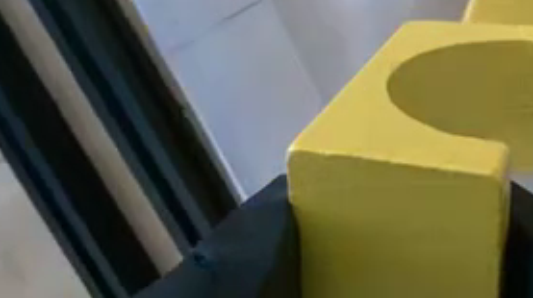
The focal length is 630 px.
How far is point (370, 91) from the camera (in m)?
0.107
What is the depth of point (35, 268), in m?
0.290
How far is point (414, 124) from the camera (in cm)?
9.3
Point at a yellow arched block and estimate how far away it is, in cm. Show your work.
Position in the image: (399, 158)
Edge pixels: (295, 143), (507, 190)
Apparent size = sqrt((507 - 295)^2 + (190 - 143)^2) = 217 px
Actual size ≈ 2.9 cm
Distance = focal length * actual size / apparent size = 630 * 2.9 / 217 = 8.4 cm
